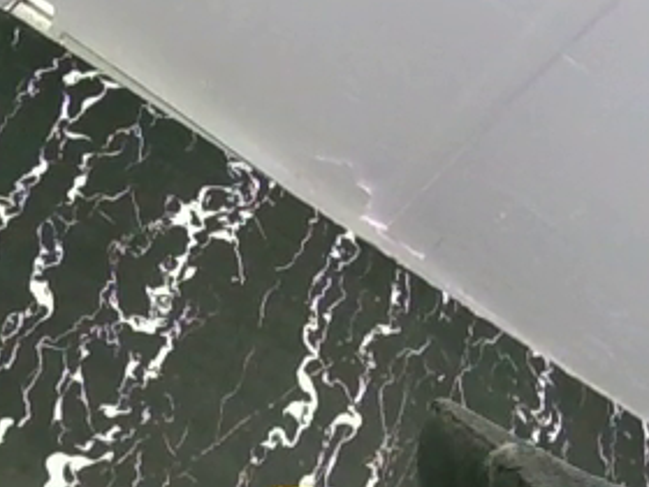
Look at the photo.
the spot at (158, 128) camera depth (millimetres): 799
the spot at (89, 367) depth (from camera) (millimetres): 638
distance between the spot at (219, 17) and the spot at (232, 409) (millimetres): 326
